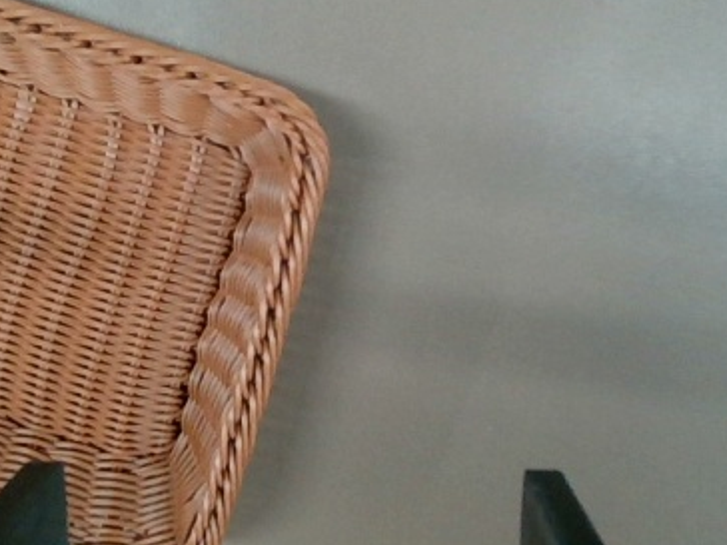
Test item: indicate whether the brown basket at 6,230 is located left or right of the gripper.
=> left
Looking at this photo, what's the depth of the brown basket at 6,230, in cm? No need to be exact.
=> 39 centimetres
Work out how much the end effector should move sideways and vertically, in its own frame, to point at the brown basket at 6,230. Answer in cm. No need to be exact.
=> left 16 centimetres, up 4 centimetres
